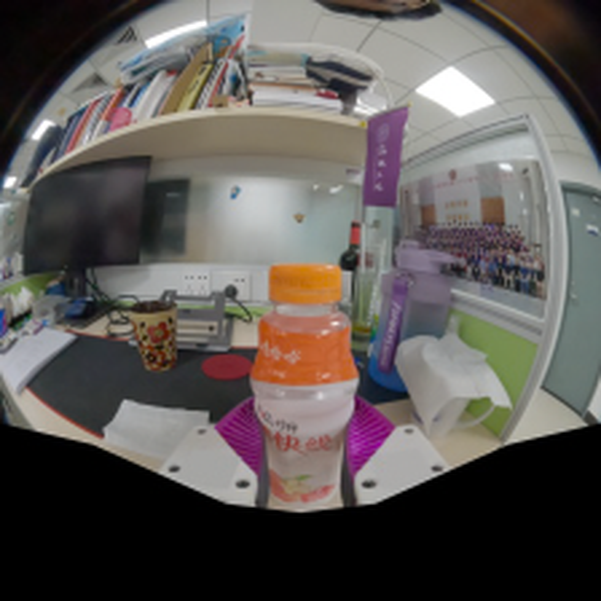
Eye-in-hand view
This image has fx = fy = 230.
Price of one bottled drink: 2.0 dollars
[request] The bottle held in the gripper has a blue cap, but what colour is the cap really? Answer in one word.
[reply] Orange
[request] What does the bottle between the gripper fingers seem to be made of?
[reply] It seems to be made of clear plastic.
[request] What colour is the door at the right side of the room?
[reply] Greyish green
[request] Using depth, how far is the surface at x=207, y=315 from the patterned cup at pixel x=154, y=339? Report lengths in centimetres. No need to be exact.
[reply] 20
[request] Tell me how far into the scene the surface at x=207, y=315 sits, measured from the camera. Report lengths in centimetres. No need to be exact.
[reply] 50
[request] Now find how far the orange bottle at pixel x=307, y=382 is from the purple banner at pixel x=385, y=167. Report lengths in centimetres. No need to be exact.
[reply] 39
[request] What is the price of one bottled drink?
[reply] 2.0 dollars
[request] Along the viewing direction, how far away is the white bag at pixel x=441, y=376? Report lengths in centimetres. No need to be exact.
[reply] 18
